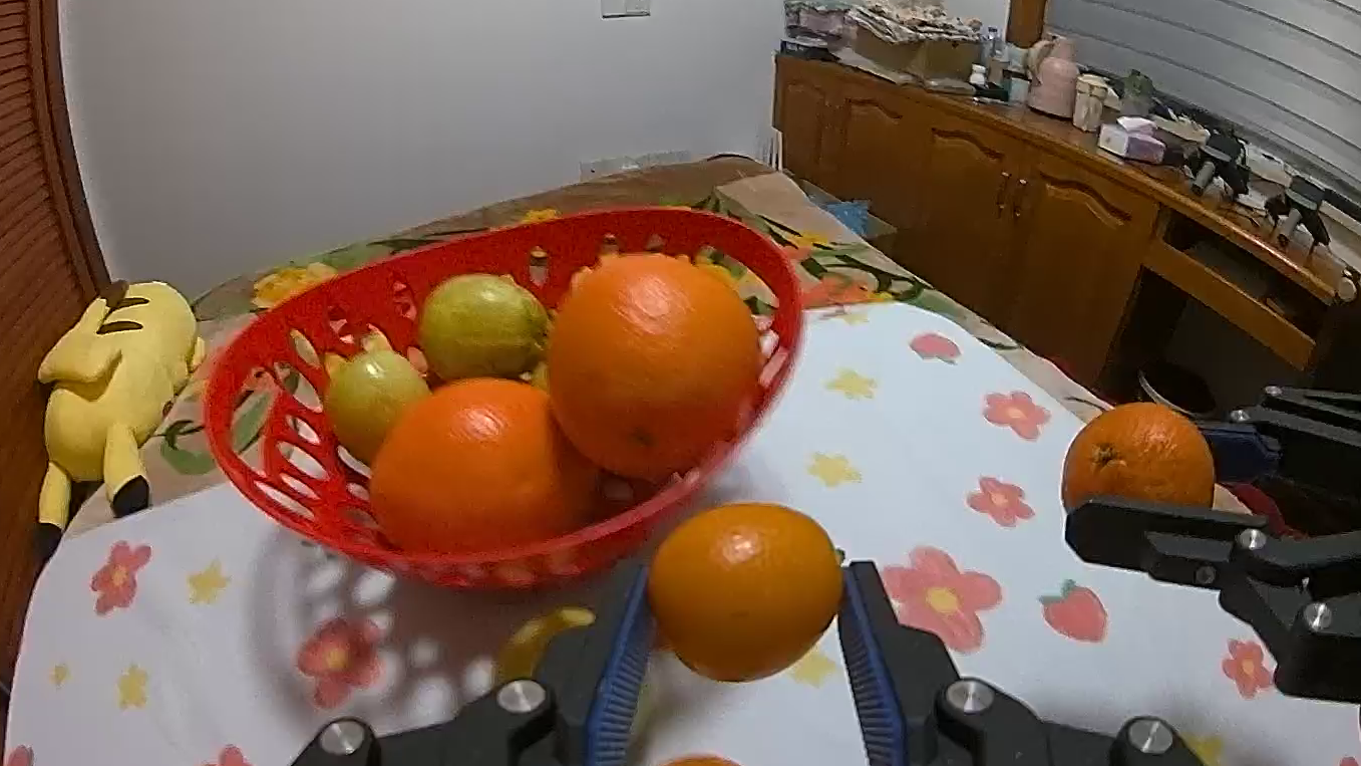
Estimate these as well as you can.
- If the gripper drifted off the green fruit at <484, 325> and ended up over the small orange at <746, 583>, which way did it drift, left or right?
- Right.
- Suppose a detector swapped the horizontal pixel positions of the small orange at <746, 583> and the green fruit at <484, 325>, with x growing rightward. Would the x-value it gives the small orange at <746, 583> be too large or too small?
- Too small.
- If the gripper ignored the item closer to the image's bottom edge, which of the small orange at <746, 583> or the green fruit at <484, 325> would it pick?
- The green fruit.
